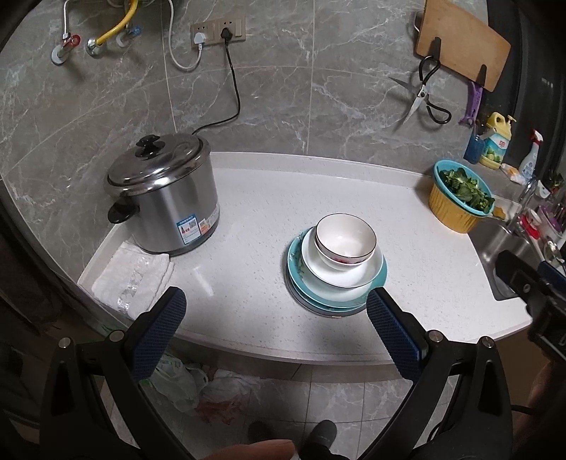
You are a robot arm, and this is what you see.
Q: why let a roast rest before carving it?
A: Resting lets the meat hold on to more of its juices when it's cut.
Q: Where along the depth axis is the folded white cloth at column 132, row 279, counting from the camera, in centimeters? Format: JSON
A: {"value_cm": 41.5}
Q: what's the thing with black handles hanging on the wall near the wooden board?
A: It's a pair of scissors.
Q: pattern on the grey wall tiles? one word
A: Marbled
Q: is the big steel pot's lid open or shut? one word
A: Shut
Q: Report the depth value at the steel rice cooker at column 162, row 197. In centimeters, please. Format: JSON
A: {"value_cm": 37.6}
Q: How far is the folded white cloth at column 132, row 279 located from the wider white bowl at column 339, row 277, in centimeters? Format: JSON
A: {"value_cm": 44.2}
